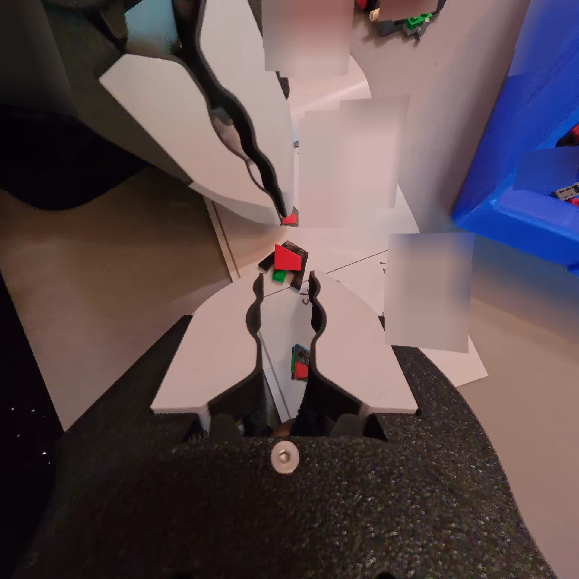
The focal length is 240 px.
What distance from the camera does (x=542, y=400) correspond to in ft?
0.48

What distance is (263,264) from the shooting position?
160 millimetres

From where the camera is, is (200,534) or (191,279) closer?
(200,534)

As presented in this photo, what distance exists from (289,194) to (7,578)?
271 mm

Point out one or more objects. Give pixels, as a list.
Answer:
- partly built model [413,22]

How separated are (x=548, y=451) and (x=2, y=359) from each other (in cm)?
33.8

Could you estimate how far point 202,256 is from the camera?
16.4cm

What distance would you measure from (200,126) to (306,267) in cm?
9.4

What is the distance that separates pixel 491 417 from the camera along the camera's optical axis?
147mm

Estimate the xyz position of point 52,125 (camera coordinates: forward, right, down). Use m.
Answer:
(0.155, -0.151, -0.105)

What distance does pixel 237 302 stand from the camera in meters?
0.10

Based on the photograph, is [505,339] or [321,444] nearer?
[321,444]

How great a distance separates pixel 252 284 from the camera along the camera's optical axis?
0.11 m

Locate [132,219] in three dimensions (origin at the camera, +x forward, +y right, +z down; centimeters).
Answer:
(16.8, -10.8, -4.9)

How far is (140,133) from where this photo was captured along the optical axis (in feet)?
0.30

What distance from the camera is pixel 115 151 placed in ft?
0.53

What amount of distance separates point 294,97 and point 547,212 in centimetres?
16.6

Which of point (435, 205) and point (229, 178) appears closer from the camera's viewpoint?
point (229, 178)
